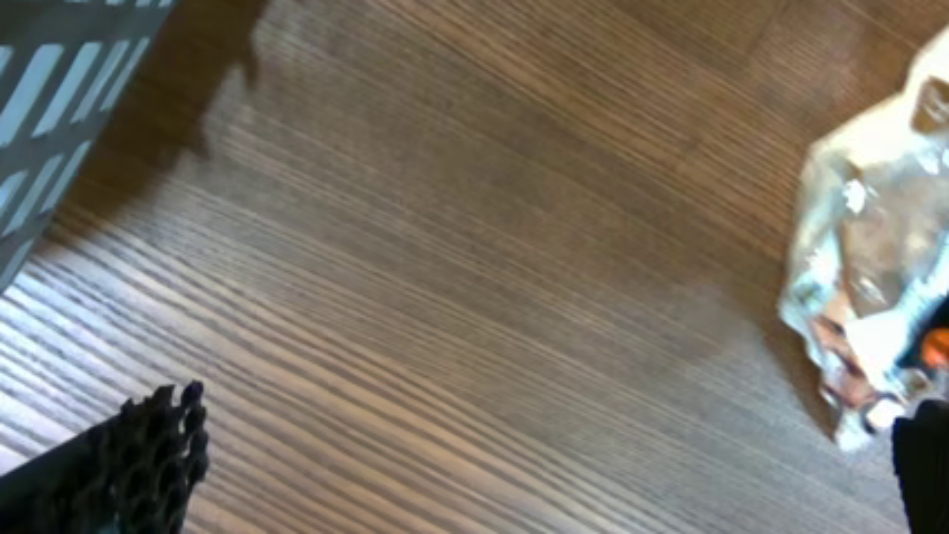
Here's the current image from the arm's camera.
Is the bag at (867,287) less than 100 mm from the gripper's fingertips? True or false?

false

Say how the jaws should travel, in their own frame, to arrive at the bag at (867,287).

right 129 mm, then down 90 mm, then forward 170 mm

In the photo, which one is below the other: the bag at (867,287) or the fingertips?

the fingertips

